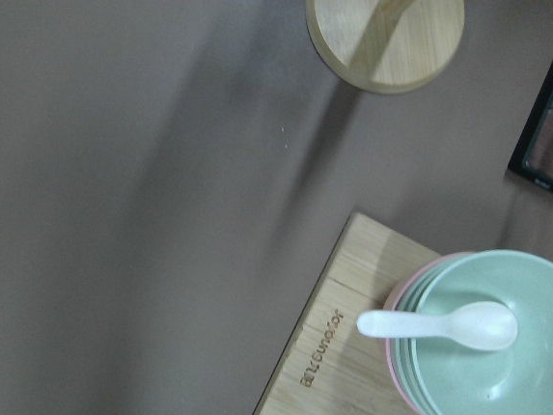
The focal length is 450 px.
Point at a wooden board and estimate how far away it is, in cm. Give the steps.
Position in the image: (384, 45)
Opposite edges: (316, 46), (456, 46)
Apparent size = 456 - 316 = 140 px
Actual size: about 12.9 cm
Distance = focal length * actual size / apparent size = 450 * 12.9 / 140 = 41.5 cm
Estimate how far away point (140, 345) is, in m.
0.370
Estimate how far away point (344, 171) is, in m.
0.397
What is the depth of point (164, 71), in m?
0.380
